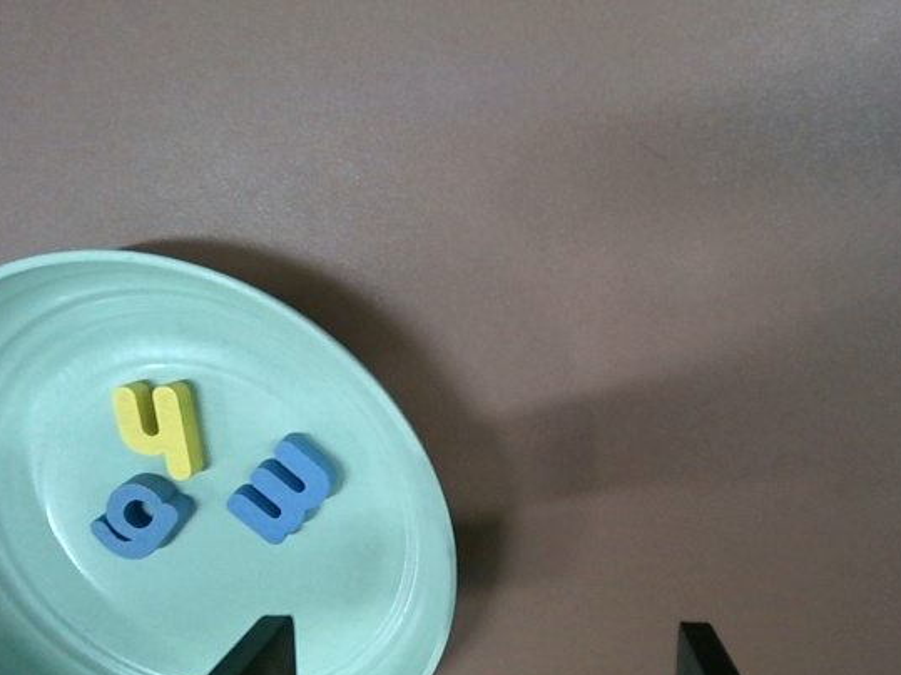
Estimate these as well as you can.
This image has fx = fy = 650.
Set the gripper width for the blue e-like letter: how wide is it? It's about 2.4 cm across.
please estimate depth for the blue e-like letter Estimated at 22.2 cm.
